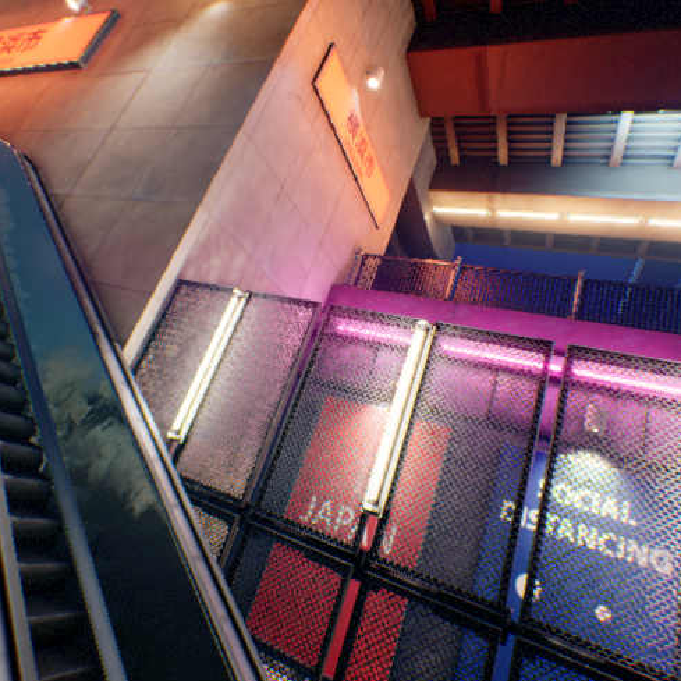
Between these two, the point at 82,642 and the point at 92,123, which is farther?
the point at 92,123

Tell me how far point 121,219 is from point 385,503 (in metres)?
5.84

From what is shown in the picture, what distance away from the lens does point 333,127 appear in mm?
9069

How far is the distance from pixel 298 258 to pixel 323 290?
1342mm

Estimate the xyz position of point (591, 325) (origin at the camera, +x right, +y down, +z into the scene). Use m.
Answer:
(4.62, -0.30, 8.03)

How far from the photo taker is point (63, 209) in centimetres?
767

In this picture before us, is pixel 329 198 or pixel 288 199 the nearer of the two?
pixel 288 199

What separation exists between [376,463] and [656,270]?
49.0 meters

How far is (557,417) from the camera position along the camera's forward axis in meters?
3.94

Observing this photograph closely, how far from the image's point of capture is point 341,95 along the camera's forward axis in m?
9.08

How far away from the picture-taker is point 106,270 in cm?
660

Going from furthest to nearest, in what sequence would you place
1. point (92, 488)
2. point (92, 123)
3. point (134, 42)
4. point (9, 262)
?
point (134, 42)
point (92, 123)
point (9, 262)
point (92, 488)

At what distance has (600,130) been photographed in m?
13.5

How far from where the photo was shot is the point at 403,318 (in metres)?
4.84

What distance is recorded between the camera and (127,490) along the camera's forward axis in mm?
4341

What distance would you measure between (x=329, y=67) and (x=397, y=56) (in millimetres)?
3898

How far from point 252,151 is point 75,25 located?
23.4 feet

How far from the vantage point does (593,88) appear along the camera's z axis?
1074 centimetres

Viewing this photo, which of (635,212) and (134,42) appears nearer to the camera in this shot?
(134,42)

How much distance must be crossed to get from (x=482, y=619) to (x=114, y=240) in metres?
6.72

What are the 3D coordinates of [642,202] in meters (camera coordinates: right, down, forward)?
(9.53, -4.36, 13.53)

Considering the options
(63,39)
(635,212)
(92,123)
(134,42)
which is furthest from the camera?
(635,212)

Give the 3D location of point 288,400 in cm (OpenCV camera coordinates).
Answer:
(-108, 125, 959)
